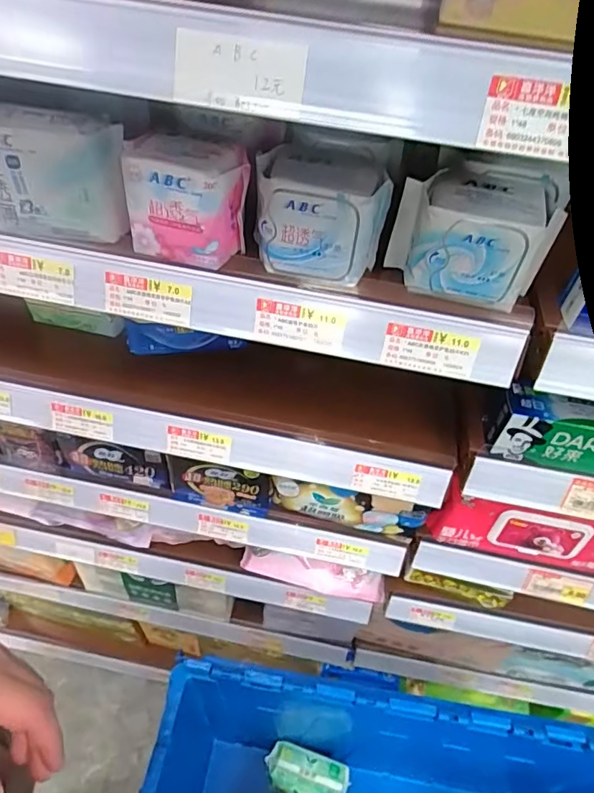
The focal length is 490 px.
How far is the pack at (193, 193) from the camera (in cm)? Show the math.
Opposite edges: (187, 136), (187, 266)
Real span ≈ 8.9 cm
Apparent span = 266 - 136 = 130 px
Distance = focal length · real span / apparent span = 490 · 8.9 / 130 = 33.5 cm
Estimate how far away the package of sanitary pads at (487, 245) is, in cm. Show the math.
Opposite edges: (397, 213), (552, 246)
Real span ≈ 10.9 cm
Apparent span = √((552 - 397)² + (246 - 213)²) = 158 px
Distance = focal length · real span / apparent span = 490 · 10.9 / 158 = 33.8 cm
